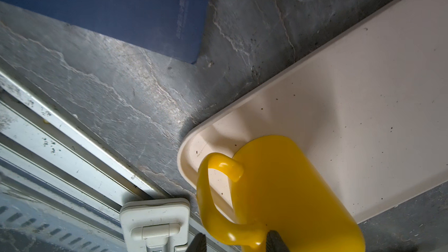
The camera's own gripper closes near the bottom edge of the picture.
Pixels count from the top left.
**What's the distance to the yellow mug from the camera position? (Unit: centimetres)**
11.4

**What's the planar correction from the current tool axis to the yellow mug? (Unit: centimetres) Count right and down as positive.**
[+3.1, -0.6]

